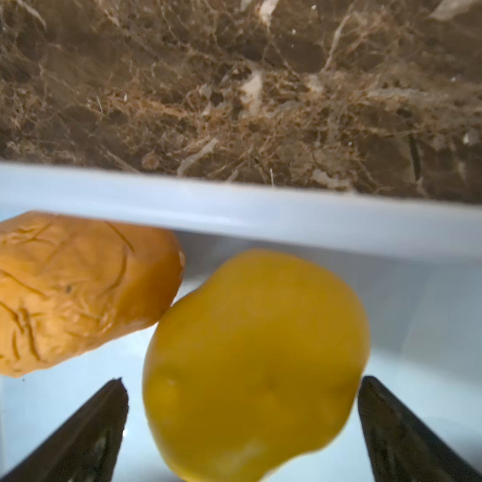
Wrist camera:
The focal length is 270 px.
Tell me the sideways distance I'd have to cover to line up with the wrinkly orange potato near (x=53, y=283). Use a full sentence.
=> Taken left-right from the claw, the wrinkly orange potato near (x=53, y=283) is located 0.056 meters to the left.
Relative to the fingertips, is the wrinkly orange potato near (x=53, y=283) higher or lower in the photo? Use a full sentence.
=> In the photo, the wrinkly orange potato near (x=53, y=283) appears higher than the fingertips.
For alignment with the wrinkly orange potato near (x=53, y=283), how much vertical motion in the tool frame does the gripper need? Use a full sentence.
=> To line the gripper up with the wrinkly orange potato near (x=53, y=283) in its own frame, it must move 0.041 meters up.
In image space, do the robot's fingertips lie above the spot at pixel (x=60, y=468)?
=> Yes.
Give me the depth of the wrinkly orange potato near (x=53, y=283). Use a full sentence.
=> The depth at the wrinkly orange potato near (x=53, y=283) is 0.080 meters.
